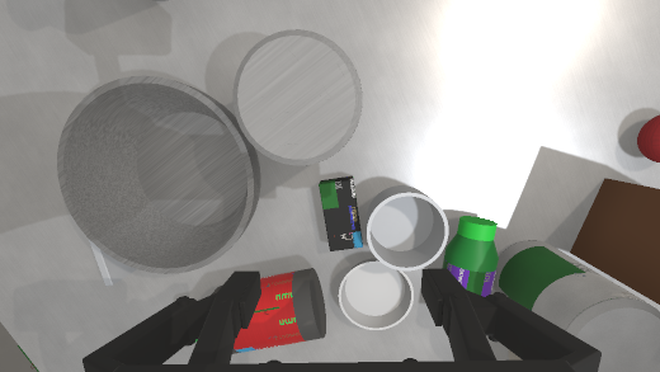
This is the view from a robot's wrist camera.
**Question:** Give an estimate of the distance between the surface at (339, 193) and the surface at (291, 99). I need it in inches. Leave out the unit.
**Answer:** 4.4

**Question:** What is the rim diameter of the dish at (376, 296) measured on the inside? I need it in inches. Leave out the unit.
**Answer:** 2.5

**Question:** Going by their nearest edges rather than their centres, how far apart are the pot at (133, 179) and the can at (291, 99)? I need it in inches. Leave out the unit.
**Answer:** 0.5

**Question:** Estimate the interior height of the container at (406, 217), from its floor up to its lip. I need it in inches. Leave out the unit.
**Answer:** 1.4

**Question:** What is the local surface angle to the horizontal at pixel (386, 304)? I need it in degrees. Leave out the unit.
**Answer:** 1

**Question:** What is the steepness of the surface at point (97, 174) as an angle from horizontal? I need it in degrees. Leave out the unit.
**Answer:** 78

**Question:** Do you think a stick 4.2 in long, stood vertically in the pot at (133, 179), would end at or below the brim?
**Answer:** No.

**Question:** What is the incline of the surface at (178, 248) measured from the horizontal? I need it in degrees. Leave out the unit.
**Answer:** 75

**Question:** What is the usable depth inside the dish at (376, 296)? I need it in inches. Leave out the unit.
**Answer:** 0.6

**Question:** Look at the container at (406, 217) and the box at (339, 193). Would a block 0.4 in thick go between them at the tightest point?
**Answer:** No.

